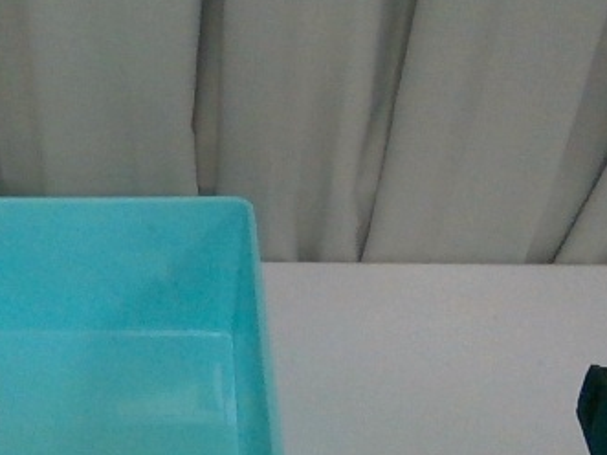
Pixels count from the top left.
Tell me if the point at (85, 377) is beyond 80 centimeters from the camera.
No.
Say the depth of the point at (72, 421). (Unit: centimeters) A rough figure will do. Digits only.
41
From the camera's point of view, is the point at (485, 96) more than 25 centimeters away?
Yes.
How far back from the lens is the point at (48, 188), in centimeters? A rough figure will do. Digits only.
51
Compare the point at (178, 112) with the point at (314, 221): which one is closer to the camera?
point at (178, 112)
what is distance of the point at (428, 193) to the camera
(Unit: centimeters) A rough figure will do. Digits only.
54
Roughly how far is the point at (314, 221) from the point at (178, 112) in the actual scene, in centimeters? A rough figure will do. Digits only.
14
